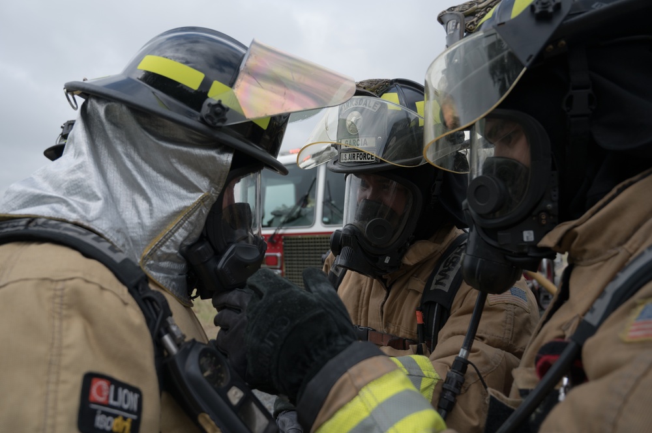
Between the mask lens at x=499, y=165 and the black firefighting glove at x=293, y=331, which is nearer the lens?
the black firefighting glove

Does the black firefighting glove at x=293, y=331 measure less than 200 millimetres from side to side?
yes

How far does the scba face mask at x=508, y=199 lie from the point of view of this shot? No need to be exact. Write numbers in words.
nine hundred seven millimetres

